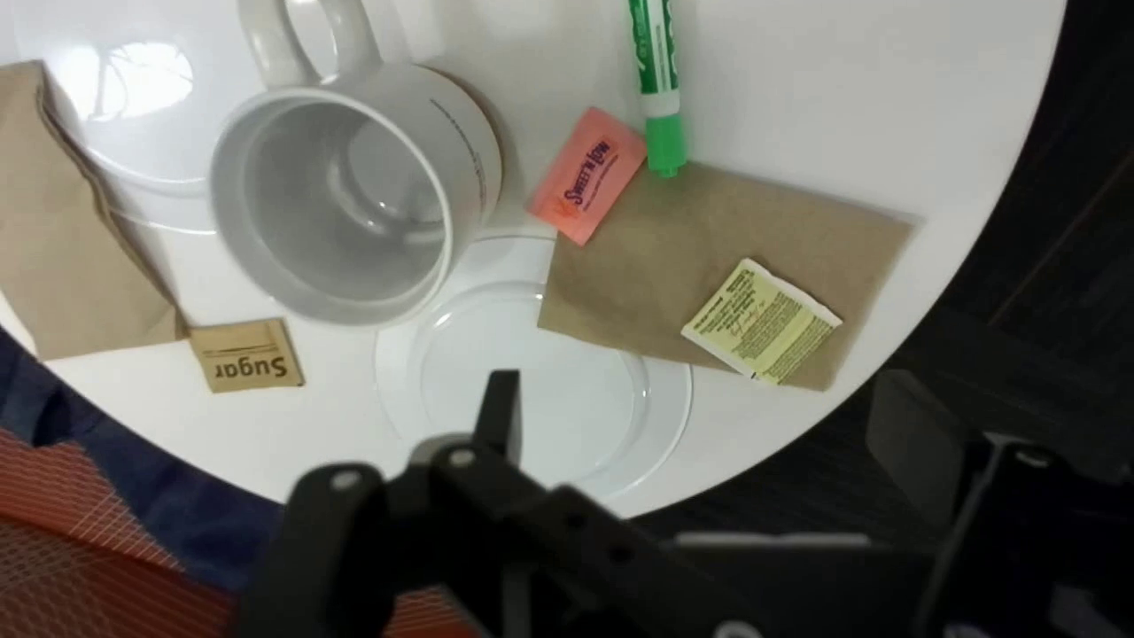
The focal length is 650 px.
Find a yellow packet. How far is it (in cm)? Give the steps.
Position in the image: (762, 322)
Edges: (728, 364), (795, 287)
Span in the image = sqrt((795 - 728)^2 + (364 - 287)^2) = 102 px
Real span: about 5.5 cm
Depth = focal length * real span / span in the image = 650 * 5.5 / 102 = 35.0 cm
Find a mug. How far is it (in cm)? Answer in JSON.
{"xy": [465, 146], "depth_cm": 24.6}
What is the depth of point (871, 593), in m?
0.09
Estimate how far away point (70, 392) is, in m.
0.72
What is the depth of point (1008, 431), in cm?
121.3
